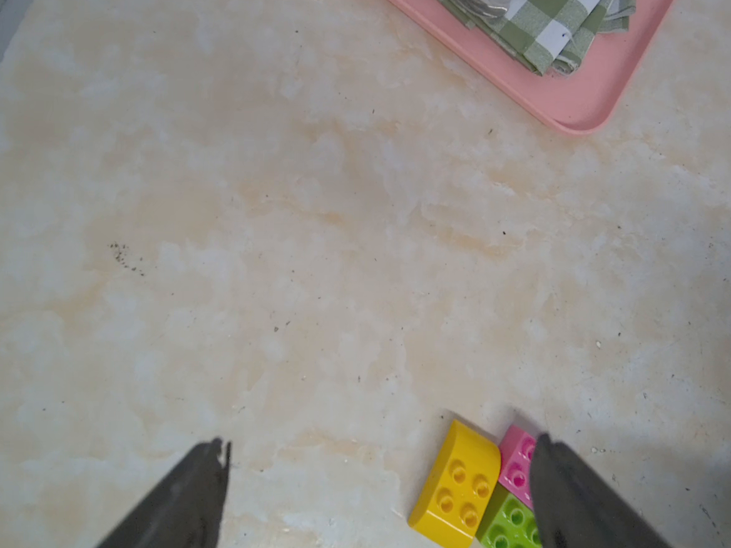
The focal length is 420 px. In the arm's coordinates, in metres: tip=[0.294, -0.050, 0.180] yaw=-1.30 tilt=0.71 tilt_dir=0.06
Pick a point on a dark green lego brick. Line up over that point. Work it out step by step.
Dark green lego brick: at (506, 533)
Spot straight below the gripper: (320, 369)
Gap right in the image ≈ 0.107 m
Gap up in the image ≈ -0.084 m
Image right, in the arm's axes = (cos(yaw), sin(yaw)) = (cos(-1.30), sin(-1.30)) = (0.267, -0.964)
Image up, in the arm's axes = (-sin(yaw), cos(yaw)) = (0.964, 0.267)
Move = gap right × image right + gap up × image up = 0.107 × (0.267, -0.964) + (-0.084) × (0.964, 0.267) = (-0.052, -0.126) m
Goal = tip + move = (0.294, -0.050) + (-0.052, -0.126) = (0.242, -0.176) m
Distance to move = √((-0.052)² + (-0.126)²) = 0.136 m
Lined up before moving (within 0.02 m)? 0.136 ≥ 0.02, so no
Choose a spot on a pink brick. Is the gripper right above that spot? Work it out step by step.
Pink brick: at (519, 441)
Spot straight below the gripper: (320, 369)
Gap right in the image ≈ 0.120 m
Gap up in the image ≈ -0.039 m
Image right, in the arm's axes = (cos(yaw), sin(yaw)) = (cos(-1.30), sin(-1.30)) = (0.267, -0.964)
Image up, in the arm's axes = (-sin(yaw), cos(yaw)) = (0.964, 0.267)
Move = gap right × image right + gap up × image up = 0.120 × (0.267, -0.964) + (-0.039) × (0.964, 0.267) = (-0.006, -0.126) m
Goal = tip + move = (0.294, -0.050) + (-0.006, -0.126) = (0.288, -0.176) m
Distance to move = √((-0.006)² + (-0.126)²) = 0.126 m
Lined up (within 0.02 m)? 0.126 ≥ 0.02, so no
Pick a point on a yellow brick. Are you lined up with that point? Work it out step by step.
Yellow brick: at (448, 512)
Spot straight below the gripper: (320, 369)
Gap right in the image ≈ 0.073 m
Gap up in the image ≈ -0.071 m
Image right, in the arm's axes = (cos(yaw), sin(yaw)) = (cos(-1.30), sin(-1.30)) = (0.267, -0.964)
Image up, in the arm's axes = (-sin(yaw), cos(yaw)) = (0.964, 0.267)
Move = gap right × image right + gap up × image up = 0.073 × (0.267, -0.964) + (-0.071) × (0.964, 0.267) = (-0.049, -0.089) m
Goal = tip + move = (0.294, -0.050) + (-0.049, -0.089) = (0.245, -0.139) m
Distance to move = √((-0.049)² + (-0.089)²) = 0.102 m
Lined up (within 0.02 m)? 0.102 ≥ 0.02, so no
